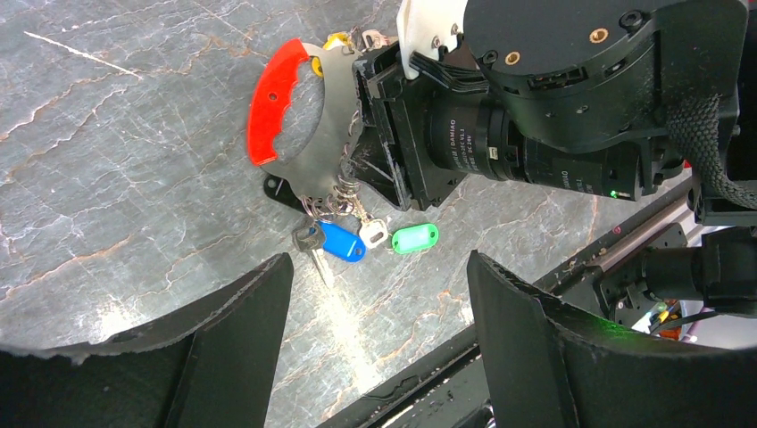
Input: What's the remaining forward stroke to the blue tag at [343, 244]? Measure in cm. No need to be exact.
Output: 10 centimeters
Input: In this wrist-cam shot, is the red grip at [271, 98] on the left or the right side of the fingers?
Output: left
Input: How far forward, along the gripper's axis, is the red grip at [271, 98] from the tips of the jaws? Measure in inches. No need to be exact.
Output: 8 inches
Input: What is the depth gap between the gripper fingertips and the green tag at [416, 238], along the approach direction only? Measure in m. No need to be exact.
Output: 0.12 meters
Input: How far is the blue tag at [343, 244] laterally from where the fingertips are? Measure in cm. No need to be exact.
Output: left 3 centimeters
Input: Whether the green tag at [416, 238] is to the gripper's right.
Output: yes
